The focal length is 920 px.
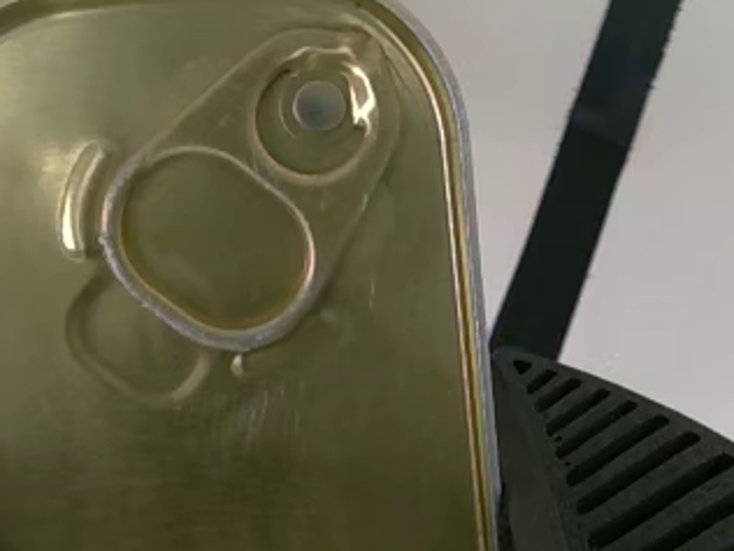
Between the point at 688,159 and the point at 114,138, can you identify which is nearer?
the point at 114,138

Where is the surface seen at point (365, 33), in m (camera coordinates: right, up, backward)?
(0.000, 0.023, -0.087)

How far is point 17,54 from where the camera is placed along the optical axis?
83mm

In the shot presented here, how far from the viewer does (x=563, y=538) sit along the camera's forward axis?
0.082m

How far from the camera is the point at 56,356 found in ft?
0.276

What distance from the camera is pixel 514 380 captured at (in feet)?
0.356

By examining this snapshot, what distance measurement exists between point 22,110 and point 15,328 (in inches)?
0.80

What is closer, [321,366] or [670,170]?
[321,366]

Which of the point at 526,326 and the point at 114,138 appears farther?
the point at 526,326

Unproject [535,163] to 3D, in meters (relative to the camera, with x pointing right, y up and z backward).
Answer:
(0.044, 0.029, -0.243)

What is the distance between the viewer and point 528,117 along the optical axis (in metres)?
0.244

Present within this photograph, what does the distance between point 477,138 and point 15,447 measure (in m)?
0.177

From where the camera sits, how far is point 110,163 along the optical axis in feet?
0.277

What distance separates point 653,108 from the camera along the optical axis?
0.816 feet

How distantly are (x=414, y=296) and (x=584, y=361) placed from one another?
0.165 metres

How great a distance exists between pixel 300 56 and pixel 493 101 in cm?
16.3

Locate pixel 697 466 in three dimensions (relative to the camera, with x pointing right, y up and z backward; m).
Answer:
(0.032, -0.018, -0.089)

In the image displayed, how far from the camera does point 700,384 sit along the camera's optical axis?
0.247m

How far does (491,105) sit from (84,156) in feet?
0.564

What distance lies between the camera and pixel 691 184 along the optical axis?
24.9 cm
